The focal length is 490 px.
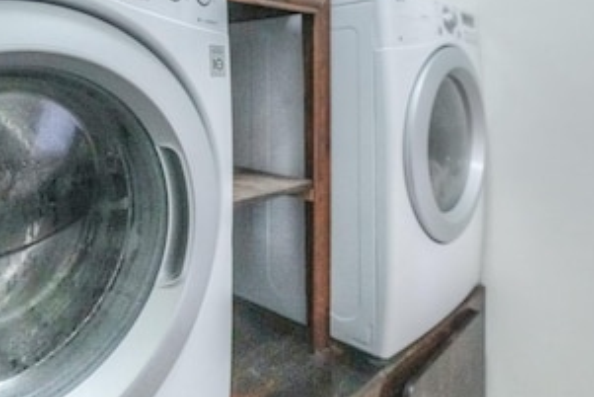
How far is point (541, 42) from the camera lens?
55.3 inches

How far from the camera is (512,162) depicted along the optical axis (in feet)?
4.92

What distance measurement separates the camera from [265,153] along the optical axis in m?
1.29

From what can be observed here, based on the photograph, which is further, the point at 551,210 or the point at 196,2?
the point at 551,210

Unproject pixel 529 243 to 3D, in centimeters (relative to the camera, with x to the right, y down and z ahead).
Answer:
(67, 13, 150)

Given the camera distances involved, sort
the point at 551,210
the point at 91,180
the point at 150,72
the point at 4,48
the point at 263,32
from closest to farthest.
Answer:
the point at 4,48 → the point at 150,72 → the point at 91,180 → the point at 263,32 → the point at 551,210

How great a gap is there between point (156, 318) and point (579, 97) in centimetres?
127

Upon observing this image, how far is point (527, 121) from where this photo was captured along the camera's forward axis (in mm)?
1453

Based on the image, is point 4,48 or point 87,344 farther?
point 87,344

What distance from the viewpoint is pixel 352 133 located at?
1.13 metres

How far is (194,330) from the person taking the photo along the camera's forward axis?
2.21ft

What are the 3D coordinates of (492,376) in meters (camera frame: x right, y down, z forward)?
(0.60, 0.55, 1.62)

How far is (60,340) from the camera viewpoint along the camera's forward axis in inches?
24.9

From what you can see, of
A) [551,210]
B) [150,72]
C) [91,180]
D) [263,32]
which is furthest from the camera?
[551,210]

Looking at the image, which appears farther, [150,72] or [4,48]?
[150,72]

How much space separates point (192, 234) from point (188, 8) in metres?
0.30

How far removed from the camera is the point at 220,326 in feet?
2.35

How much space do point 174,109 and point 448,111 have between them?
100 cm

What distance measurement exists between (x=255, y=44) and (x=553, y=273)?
1069 mm

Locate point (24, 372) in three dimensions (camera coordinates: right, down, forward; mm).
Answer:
(-343, 215, 593)

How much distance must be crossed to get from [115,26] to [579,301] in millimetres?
1428

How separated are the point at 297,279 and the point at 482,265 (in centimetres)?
65

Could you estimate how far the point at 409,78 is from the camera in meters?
1.11
